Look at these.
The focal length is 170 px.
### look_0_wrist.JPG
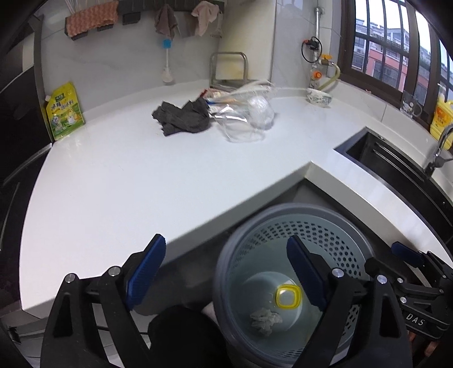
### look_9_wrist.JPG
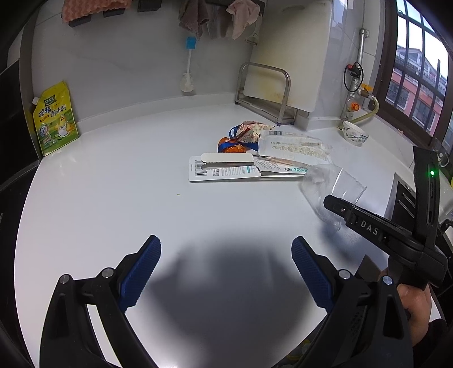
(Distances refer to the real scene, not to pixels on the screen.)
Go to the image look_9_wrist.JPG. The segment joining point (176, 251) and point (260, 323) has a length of 0.111 metres.
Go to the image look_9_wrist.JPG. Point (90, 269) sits 0.130 metres from the camera.
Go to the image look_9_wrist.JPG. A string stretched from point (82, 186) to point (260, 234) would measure 0.285 metres.
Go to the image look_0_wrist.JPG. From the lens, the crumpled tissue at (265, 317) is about 0.330 metres away.
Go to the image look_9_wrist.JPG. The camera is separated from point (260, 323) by 0.123 metres.
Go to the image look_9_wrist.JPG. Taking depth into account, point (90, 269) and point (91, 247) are 0.028 metres apart.
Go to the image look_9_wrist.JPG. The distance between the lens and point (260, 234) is 0.198 metres.
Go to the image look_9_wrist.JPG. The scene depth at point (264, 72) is 0.439 metres.
